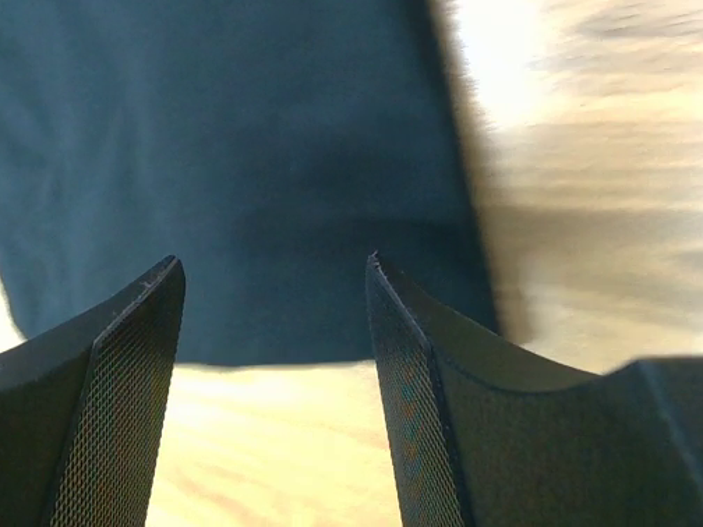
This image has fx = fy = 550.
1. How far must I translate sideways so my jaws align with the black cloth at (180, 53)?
left: 0.035 m
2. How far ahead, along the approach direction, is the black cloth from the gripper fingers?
0.087 m
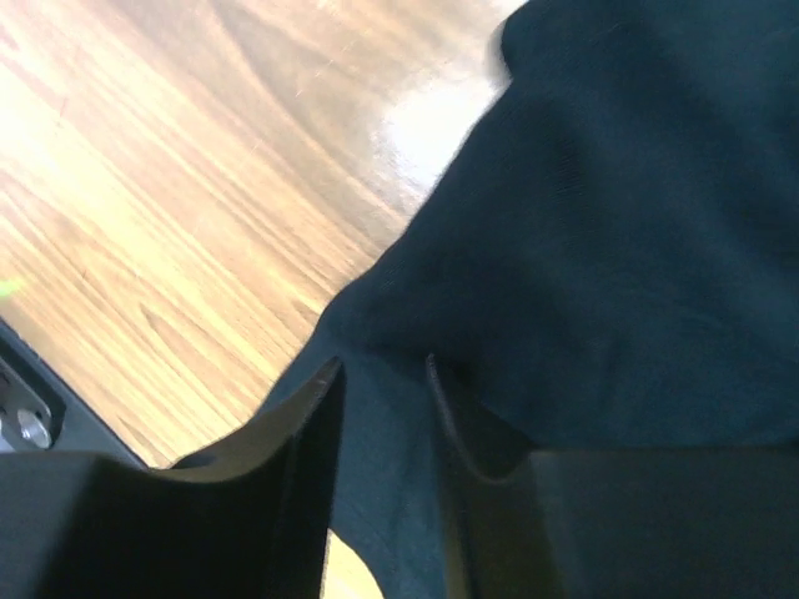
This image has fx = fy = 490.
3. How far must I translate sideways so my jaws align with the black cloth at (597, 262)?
right: 0.054 m
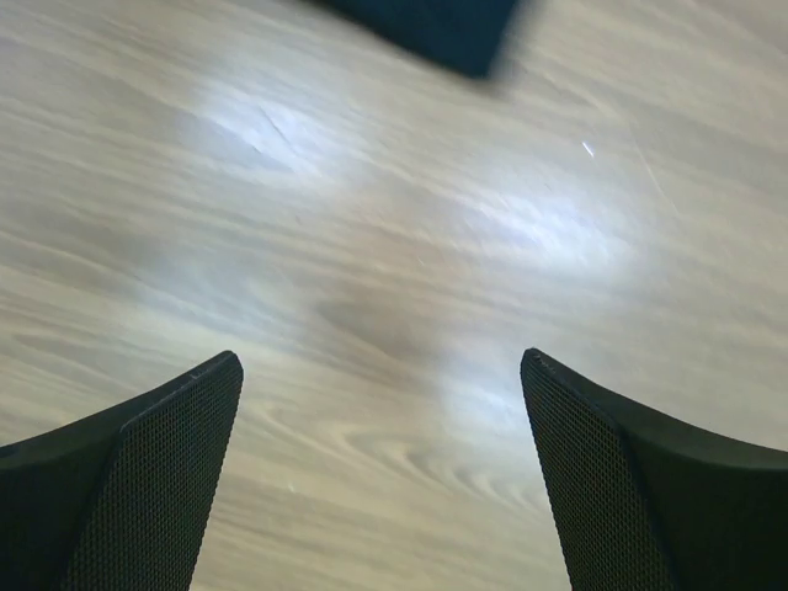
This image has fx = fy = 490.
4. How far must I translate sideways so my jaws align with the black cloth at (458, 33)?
right: 0.037 m
